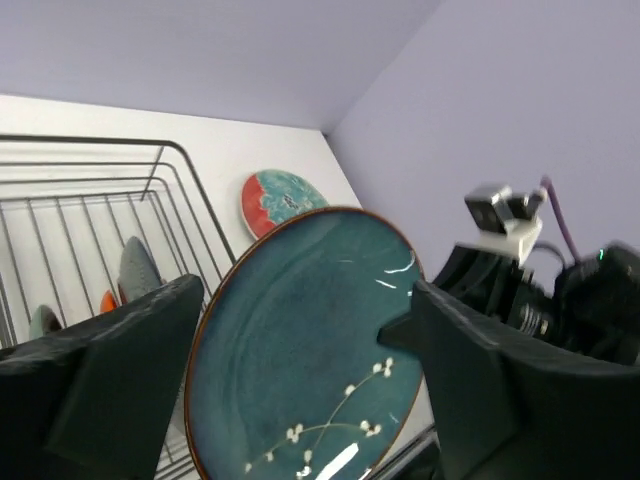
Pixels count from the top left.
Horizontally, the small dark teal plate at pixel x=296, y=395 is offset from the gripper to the left.
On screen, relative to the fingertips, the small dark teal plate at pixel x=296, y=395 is lower.
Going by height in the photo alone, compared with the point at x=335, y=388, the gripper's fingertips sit higher.
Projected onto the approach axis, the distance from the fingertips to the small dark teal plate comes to 10 millimetres.
